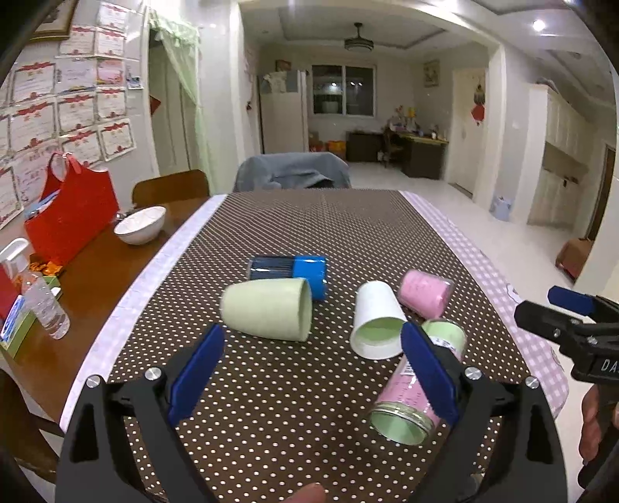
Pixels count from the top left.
Of the white cup near <377, 321> and the grey cloth near <292, 170>, the more distant from the viewpoint is the grey cloth.
Along the camera's viewing axis, the blue cup near <294, 271> is thirty-two centimetres out.
Along the camera's viewing axis, the dotted brown tablecloth near <310, 406> is twenty-two centimetres out.
The picture puts the pink cup near <426, 292> at a depth of twenty-nine centimetres.
